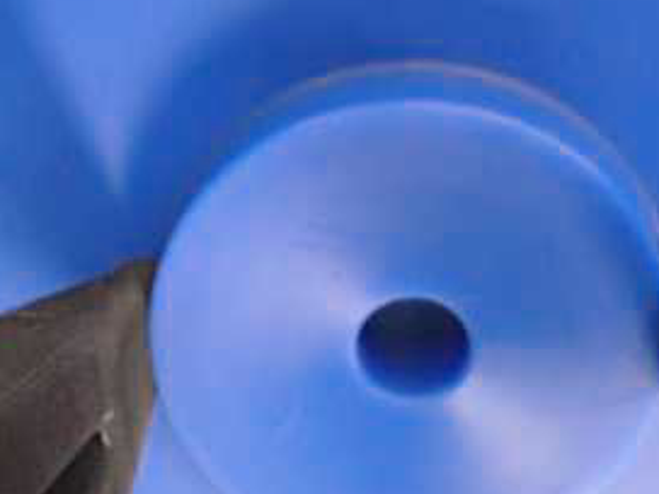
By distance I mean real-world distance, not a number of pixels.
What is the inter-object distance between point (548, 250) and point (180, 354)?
1.55 inches

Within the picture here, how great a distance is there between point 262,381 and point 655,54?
0.178ft

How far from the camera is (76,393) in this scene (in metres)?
0.14

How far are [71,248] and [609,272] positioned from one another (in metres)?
0.06

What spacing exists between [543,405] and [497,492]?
0.038 feet

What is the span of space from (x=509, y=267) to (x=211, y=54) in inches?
1.55

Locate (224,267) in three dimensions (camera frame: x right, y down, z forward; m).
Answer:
(-0.011, 0.002, 0.156)

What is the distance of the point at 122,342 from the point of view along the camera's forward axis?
155mm

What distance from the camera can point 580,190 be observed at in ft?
0.49

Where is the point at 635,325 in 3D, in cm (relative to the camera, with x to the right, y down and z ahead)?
(3.1, 0.8, 15.6)

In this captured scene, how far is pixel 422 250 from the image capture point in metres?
0.15

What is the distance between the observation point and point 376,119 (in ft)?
0.49

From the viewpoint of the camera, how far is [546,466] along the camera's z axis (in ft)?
0.53

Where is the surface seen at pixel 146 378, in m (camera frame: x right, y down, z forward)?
(-0.019, 0.014, 0.166)

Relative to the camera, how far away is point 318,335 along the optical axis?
0.522ft

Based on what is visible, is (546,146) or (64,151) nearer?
(546,146)

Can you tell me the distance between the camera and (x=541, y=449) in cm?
16.2

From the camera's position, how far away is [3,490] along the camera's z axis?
12.1cm
